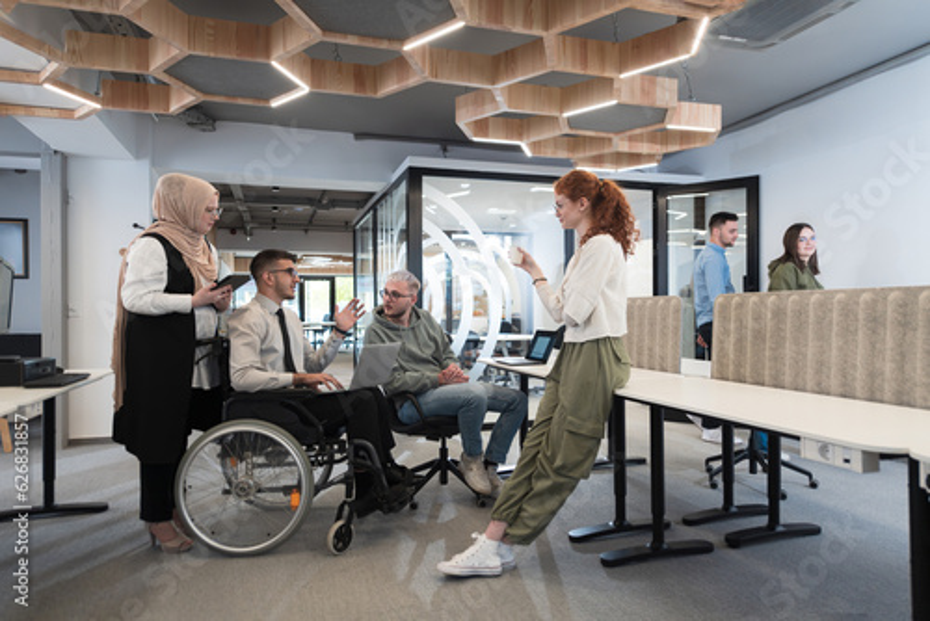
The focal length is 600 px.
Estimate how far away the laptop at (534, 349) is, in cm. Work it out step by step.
Opposite edges: (506, 364), (561, 329)
True size ≈ 37.6 cm
Size in the image = √((561 − 506)² + (364 − 329)²) = 65 px
Distance = focal length × true size ÷ size in the image = 600 × 37.6 ÷ 65 = 347.1 cm
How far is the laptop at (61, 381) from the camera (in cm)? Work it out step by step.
Opposite edges: (23, 384), (89, 376)
True size ≈ 25.8 cm
Size in the image = √((89 − 23)² + (384 − 376)²) = 66 px
Distance = focal length × true size ÷ size in the image = 600 × 25.8 ÷ 66 = 234.5 cm
